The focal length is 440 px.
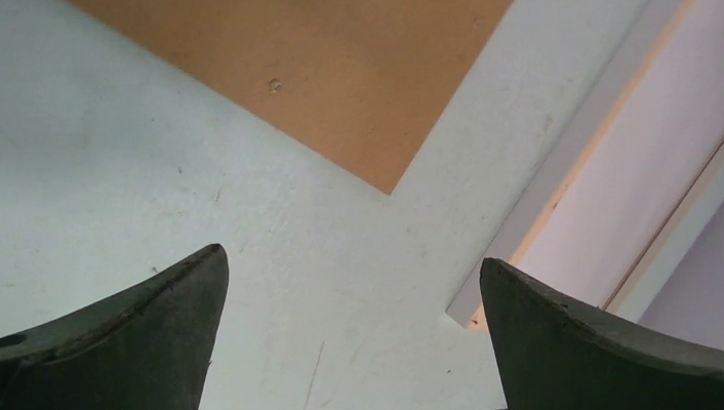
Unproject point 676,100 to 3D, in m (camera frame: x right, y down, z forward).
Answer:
(0.295, -0.098, 0.416)

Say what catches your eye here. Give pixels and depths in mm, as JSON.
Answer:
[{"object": "white sheet", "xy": [657, 144], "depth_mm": 435}]

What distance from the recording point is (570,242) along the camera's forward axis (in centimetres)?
42.0

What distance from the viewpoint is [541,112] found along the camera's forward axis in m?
0.298

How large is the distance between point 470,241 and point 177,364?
0.242 metres

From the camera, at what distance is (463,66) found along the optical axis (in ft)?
0.759

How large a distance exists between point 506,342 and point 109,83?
14.7 centimetres

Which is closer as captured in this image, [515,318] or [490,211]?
[515,318]

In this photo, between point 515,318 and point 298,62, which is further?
point 298,62

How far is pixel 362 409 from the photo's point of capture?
333 millimetres

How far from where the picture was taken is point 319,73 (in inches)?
7.28

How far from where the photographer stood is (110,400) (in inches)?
3.15

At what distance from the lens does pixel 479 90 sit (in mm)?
252

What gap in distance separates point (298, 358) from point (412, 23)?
19.5cm

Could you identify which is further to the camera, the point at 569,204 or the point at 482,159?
the point at 569,204

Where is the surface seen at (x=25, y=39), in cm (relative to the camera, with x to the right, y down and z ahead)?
(-9.7, -4.8, 12.6)

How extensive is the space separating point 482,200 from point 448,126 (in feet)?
0.246

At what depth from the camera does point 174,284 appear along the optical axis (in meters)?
0.109
